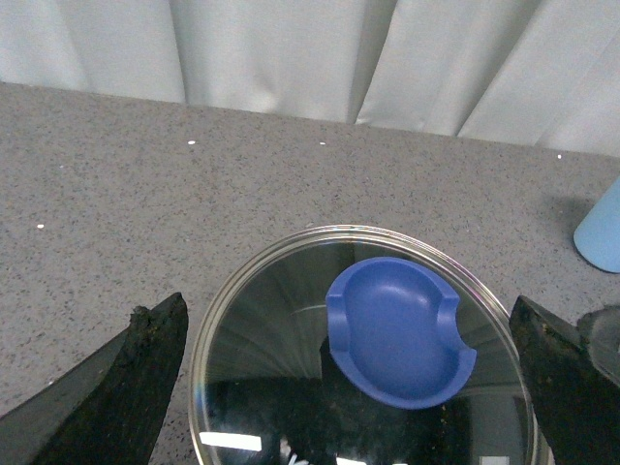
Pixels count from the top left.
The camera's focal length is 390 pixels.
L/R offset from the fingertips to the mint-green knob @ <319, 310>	Not in this picture.
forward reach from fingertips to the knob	3 centimeters.
